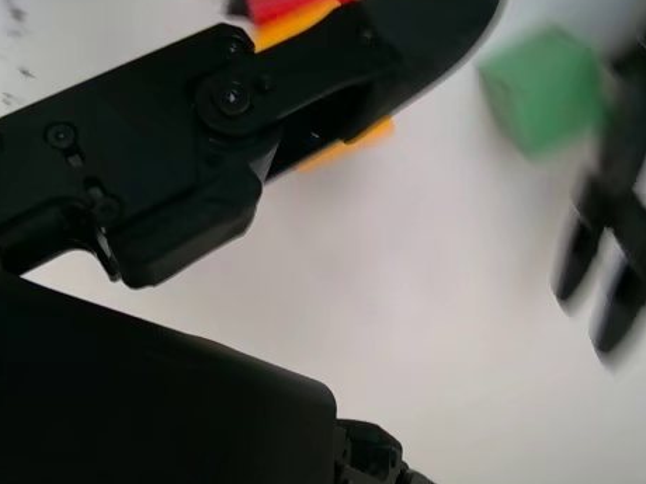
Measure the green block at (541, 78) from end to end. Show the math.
Actual span ≈ 6.2 cm
Edges: (524, 39), (568, 139)
Span in the image = √((568 − 524)² + (139 − 39)²) = 109 px
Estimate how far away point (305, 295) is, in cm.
42.6
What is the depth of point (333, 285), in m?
0.423
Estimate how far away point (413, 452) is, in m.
0.609
